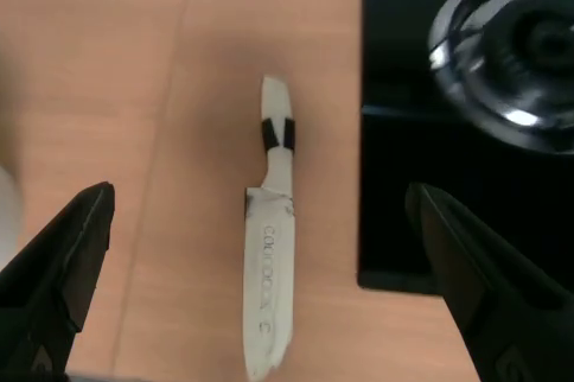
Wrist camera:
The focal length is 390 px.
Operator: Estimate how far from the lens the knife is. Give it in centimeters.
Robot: 32.6 centimeters or so.
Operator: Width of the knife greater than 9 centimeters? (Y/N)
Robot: N
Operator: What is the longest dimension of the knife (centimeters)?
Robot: It's 27.9 centimeters long.
